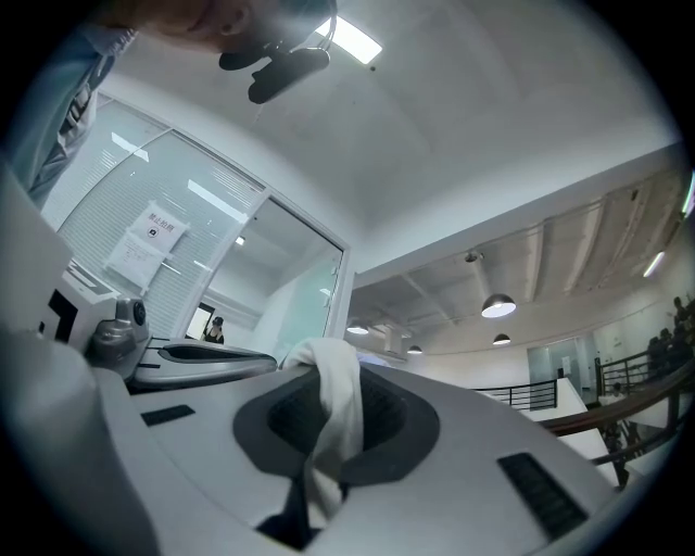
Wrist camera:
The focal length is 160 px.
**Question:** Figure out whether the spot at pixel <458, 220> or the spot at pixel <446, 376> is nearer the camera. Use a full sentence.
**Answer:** Of the spot at pixel <446, 376> and the spot at pixel <458, 220>, the one in front from the camera's view is the spot at pixel <458, 220>.

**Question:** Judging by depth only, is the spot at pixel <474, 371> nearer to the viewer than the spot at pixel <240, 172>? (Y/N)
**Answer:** N

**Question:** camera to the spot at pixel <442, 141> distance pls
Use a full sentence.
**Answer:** The distance between the camera and the spot at pixel <442, 141> comes out to 1.48 metres.

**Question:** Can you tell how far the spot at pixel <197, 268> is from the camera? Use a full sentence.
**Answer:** The camera sees the spot at pixel <197, 268> at a depth of 0.72 metres.

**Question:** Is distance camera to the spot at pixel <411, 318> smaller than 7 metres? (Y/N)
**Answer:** Y

